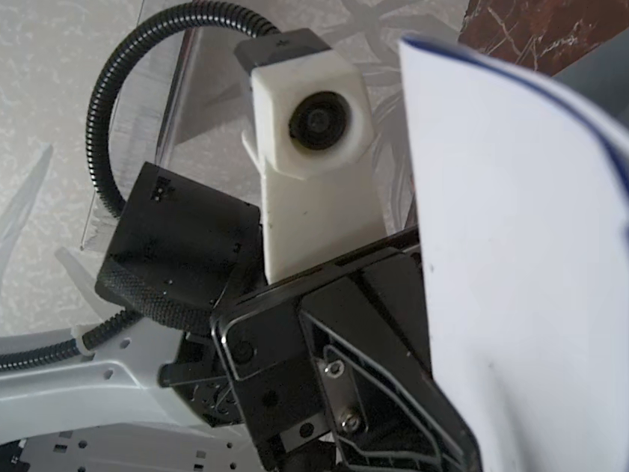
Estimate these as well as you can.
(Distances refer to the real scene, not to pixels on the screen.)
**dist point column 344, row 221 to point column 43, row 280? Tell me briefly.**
Best guess: 718 mm.

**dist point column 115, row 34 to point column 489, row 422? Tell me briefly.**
Best guess: 744 mm.

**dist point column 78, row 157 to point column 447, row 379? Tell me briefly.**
Best guess: 732 mm.

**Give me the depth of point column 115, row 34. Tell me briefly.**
Roughly 730 mm from the viewpoint.

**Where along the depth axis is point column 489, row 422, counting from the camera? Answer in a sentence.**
Point column 489, row 422 sits about 108 mm away.

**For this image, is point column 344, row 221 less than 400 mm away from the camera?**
Yes.

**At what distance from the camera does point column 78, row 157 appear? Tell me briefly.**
Roughly 766 mm.

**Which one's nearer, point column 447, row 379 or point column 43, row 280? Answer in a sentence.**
Point column 447, row 379 is nearer.

